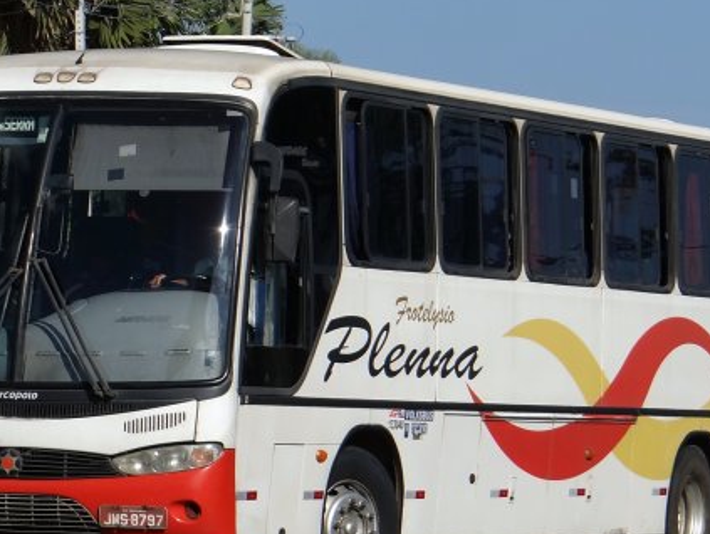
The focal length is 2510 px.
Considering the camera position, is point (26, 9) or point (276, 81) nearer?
point (276, 81)

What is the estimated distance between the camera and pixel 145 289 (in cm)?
1371

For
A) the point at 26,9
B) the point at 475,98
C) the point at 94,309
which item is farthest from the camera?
the point at 26,9

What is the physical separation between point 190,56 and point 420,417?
268 centimetres

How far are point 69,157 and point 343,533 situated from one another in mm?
2702

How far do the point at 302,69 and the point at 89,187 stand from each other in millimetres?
1464

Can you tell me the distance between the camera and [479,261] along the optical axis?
16.0 m

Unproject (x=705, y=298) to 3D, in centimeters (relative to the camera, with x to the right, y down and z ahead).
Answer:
(260, 23, 1864)

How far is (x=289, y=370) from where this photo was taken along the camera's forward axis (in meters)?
14.2

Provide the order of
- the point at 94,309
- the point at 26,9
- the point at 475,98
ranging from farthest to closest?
the point at 26,9 → the point at 475,98 → the point at 94,309

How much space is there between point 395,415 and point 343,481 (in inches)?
26.3

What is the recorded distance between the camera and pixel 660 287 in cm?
1812

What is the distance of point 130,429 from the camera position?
1353 centimetres

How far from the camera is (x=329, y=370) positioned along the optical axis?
14.5 meters

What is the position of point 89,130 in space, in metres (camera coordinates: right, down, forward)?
(-1.49, -0.77, 14.14)

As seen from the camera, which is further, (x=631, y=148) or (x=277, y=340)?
(x=631, y=148)

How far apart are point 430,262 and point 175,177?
85.7 inches

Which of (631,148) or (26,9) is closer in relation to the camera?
(631,148)

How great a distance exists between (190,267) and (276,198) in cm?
62

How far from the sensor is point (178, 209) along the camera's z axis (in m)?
13.8

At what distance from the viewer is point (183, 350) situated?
1361 cm

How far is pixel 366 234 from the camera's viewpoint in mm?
14869

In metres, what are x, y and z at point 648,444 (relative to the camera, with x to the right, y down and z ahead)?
(2.09, 1.26, 17.92)
